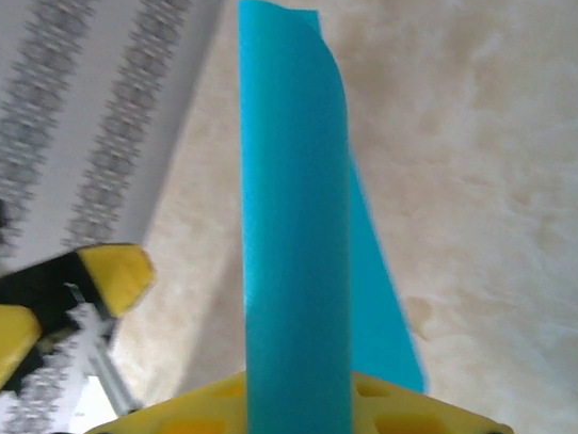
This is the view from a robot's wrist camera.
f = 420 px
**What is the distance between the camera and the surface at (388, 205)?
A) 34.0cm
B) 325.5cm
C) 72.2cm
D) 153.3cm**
A) 34.0cm

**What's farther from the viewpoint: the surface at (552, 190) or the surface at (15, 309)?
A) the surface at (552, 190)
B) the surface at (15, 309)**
A) the surface at (552, 190)

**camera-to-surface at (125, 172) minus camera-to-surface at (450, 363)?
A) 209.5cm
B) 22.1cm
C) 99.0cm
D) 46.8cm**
D) 46.8cm

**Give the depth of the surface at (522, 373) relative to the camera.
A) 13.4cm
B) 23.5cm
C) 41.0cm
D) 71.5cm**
B) 23.5cm

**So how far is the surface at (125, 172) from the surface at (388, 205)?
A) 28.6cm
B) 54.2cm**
B) 54.2cm

